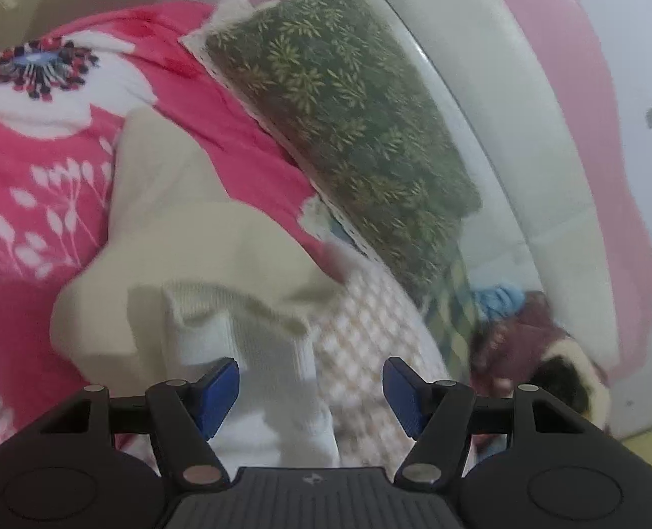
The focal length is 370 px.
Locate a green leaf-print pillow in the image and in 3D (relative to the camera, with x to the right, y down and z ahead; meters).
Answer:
(341, 107), at (0.019, -0.183, 0.414)

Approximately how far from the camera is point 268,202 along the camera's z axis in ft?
1.259

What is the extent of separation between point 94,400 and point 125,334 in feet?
0.402

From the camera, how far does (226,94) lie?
0.401 m

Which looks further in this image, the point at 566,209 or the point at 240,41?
the point at 566,209

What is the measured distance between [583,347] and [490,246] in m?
0.486

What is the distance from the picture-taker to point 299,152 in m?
0.439

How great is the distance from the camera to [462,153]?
64.7 cm

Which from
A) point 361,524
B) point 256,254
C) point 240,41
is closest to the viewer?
point 361,524

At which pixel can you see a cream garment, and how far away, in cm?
(175, 233), 22.3 cm

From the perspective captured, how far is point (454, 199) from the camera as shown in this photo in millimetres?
544

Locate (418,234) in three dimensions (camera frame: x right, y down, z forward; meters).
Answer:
(0.124, -0.040, 0.493)

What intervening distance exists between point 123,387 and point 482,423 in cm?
17.7

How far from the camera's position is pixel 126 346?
0.180 meters

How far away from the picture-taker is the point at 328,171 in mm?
449

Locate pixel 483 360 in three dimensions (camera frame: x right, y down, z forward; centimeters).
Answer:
(32.1, 19.3, 69.9)

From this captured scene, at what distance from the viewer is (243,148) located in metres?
0.389

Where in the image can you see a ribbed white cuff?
(266, 364)

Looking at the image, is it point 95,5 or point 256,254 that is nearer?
point 256,254

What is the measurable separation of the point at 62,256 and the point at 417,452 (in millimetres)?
257
